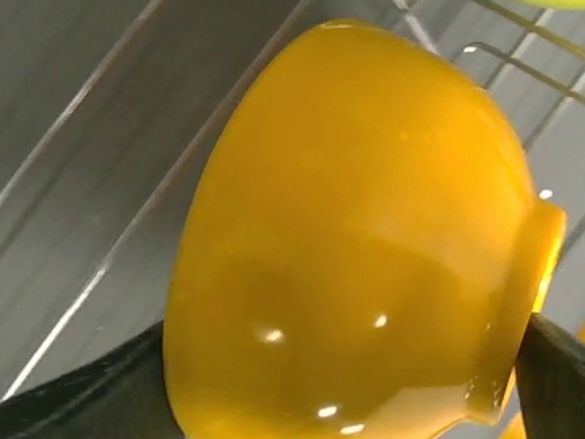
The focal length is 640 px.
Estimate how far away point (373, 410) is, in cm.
11.4
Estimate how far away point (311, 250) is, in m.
0.109
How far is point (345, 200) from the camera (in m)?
0.110
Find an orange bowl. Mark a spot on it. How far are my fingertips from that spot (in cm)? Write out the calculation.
Where the fingertips would meet: at (355, 323), depth ≈ 14.9 cm
Orange bowl: at (339, 248), depth ≈ 10.9 cm
Forward = object depth - fingertip depth = 10.9 - 14.9 = -4.0 cm
Right of the fingertips ≈ -0.2 cm
Down from the fingertips ≈ -1.8 cm
Distance = sqrt(forward^2 + right^2 + down^2) = sqrt((-4.0)^2 + (-0.2)^2 + (-1.8)^2) = 4.4 cm
